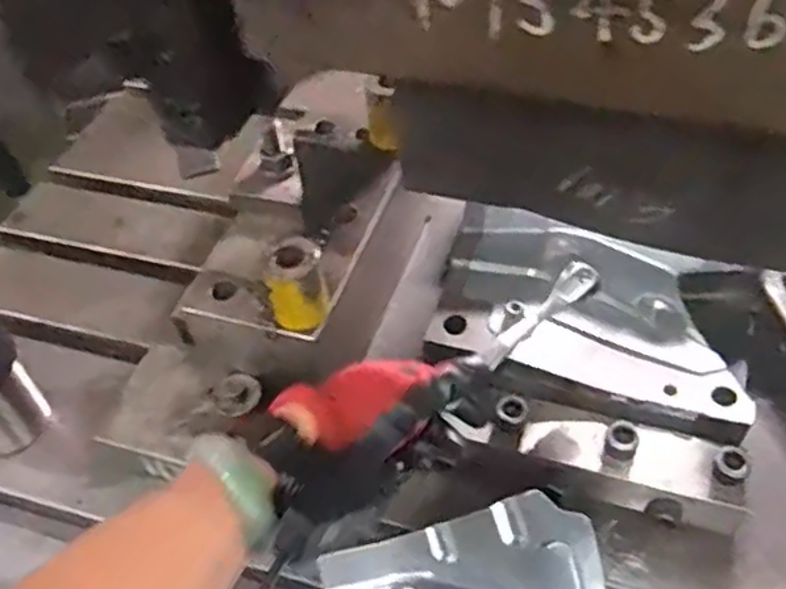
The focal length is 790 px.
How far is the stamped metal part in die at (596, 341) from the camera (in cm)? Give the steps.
Edge pixels: (433, 316), (754, 403)
True size ≈ 26.0 cm
Apparent size = √((754 - 433)² + (403 - 316)²) = 333 px
Distance from the camera = focal length · true size / apparent size = 790 · 26.0 / 333 = 61.7 cm
